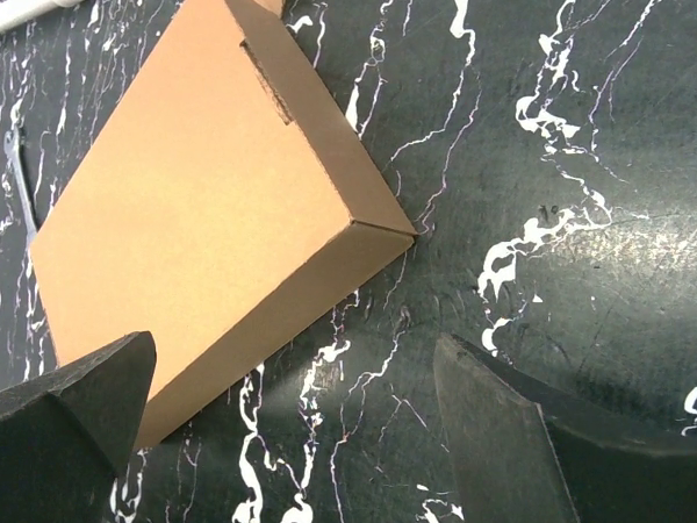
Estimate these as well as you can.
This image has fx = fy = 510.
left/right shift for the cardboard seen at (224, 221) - Left by 0.038 metres
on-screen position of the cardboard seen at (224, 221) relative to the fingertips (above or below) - Above
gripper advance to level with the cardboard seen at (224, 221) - 0.110 metres
